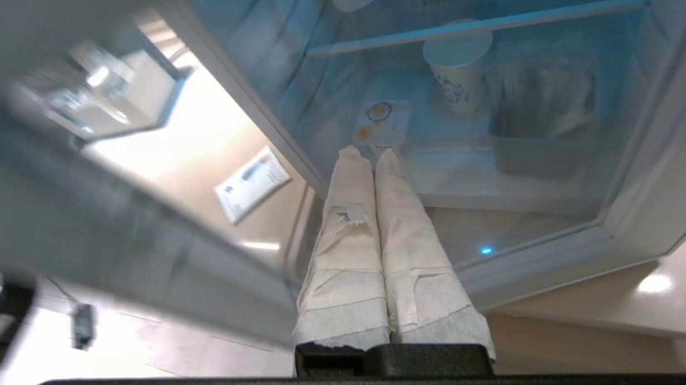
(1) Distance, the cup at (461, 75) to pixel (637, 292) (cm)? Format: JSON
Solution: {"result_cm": 28}
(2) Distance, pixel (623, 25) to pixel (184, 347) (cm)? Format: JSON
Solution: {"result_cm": 181}
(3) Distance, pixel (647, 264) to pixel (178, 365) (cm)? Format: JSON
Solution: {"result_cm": 174}
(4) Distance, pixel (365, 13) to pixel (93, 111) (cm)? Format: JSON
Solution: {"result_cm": 72}
